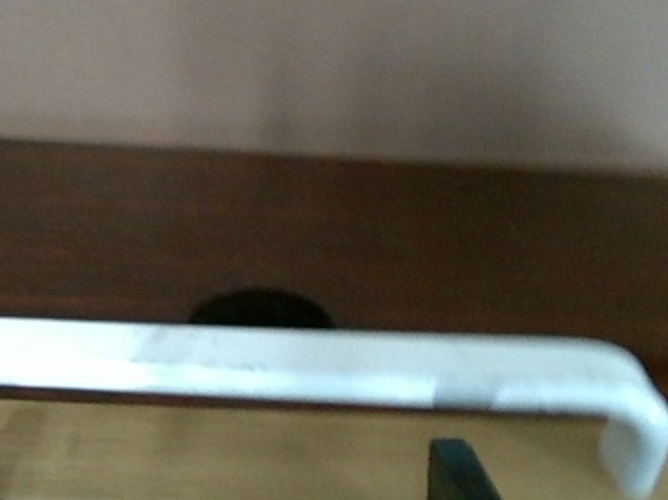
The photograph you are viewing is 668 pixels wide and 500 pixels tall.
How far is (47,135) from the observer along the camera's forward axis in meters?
0.286

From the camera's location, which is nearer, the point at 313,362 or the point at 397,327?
the point at 313,362

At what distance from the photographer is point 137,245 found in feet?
0.761

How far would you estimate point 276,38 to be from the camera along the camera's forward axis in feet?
0.890

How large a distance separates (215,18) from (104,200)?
0.077m

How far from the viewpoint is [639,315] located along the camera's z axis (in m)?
0.231

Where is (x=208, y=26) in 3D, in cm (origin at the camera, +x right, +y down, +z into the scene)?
(-4.6, -8.1, 26.6)

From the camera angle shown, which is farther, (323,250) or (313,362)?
(323,250)

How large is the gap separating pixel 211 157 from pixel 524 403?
0.170m

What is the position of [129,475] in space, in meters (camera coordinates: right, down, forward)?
(-0.044, 0.048, 0.162)

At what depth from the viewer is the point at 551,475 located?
176 mm

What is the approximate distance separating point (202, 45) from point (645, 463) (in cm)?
19.3

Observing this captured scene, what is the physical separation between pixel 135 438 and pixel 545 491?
3.56 inches

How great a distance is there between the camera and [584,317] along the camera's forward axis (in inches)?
8.93

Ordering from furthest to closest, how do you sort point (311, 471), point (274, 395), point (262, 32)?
point (262, 32) → point (311, 471) → point (274, 395)

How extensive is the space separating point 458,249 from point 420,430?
3.21 inches

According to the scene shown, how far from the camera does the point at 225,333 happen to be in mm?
155

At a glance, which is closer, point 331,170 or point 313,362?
point 313,362

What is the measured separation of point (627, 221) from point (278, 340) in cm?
17.1

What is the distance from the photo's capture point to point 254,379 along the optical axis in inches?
5.80

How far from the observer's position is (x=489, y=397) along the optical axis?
15.4 cm

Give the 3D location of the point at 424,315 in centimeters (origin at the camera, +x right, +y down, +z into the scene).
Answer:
(2.5, 1.8, 21.9)

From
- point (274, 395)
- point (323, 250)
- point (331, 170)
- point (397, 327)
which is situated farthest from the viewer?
point (331, 170)
